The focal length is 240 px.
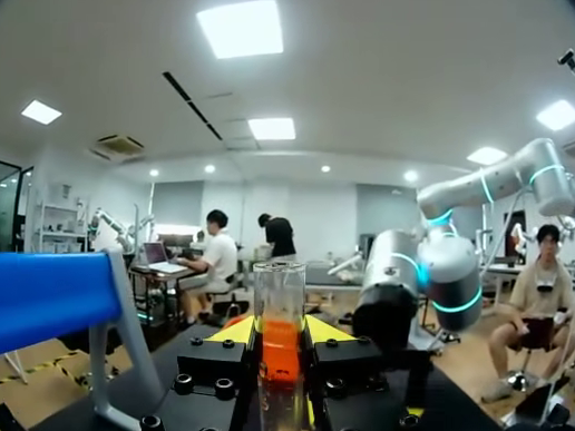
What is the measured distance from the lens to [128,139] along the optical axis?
314.6 cm

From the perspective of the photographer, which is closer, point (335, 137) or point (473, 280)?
point (473, 280)

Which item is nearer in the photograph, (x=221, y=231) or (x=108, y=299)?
(x=108, y=299)

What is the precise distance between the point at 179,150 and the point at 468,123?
4.633 m

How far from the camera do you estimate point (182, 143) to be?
11.725ft

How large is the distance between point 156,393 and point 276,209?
5.060 metres

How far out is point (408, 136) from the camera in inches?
120.82

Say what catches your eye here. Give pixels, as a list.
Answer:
- clear test tube (281, 398)

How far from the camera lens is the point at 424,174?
428.5cm

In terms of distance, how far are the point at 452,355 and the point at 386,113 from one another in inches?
111.28

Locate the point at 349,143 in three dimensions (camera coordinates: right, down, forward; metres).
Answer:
(0.993, -1.167, 3.596)

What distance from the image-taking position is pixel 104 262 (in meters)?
0.184

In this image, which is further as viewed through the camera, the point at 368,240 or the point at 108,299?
the point at 368,240

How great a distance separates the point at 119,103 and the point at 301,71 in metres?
2.171

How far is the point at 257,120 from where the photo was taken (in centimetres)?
295.7

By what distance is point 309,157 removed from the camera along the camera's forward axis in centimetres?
406.2

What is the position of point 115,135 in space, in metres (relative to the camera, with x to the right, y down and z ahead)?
(-2.720, -1.341, 2.894)

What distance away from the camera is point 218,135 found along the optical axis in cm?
340.9
